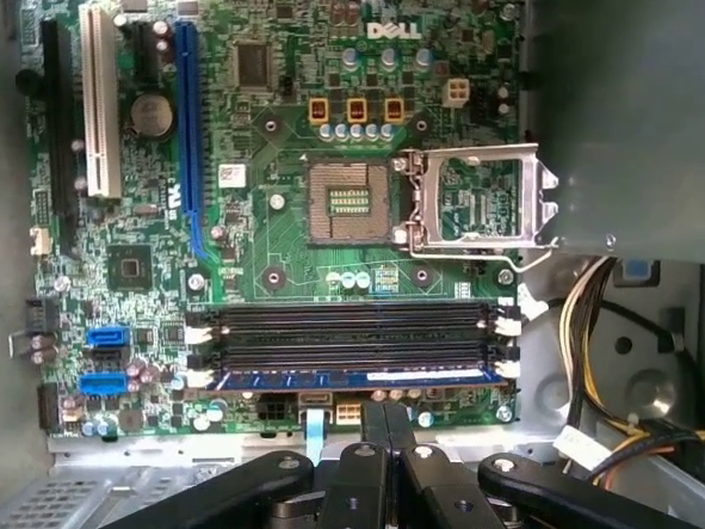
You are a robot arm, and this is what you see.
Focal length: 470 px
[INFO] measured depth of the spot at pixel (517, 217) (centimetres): 23.1
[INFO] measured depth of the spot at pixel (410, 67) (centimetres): 23.2
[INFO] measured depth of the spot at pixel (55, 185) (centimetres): 22.2
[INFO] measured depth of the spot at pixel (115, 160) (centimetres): 22.3
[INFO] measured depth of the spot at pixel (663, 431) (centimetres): 20.6
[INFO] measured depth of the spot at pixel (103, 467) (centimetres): 24.5
